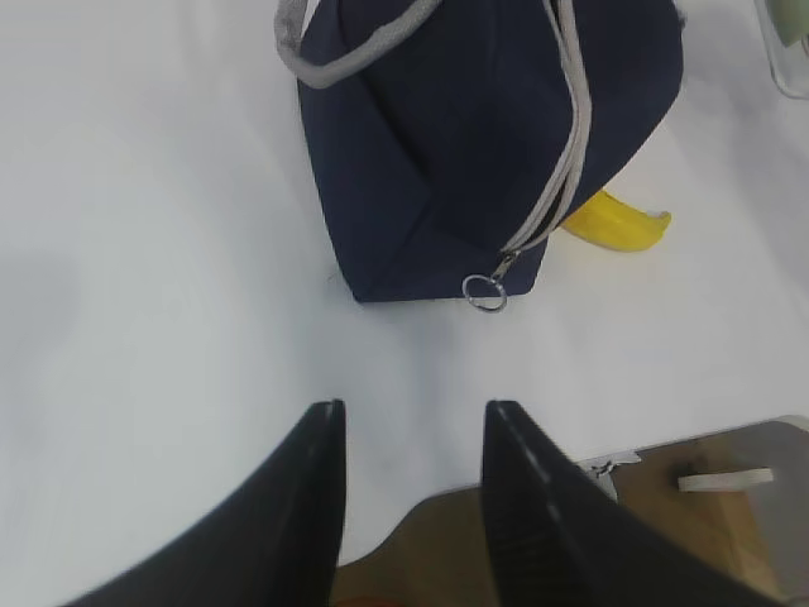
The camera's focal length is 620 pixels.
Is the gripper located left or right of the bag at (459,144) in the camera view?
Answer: left
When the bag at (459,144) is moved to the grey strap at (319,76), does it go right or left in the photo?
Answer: left
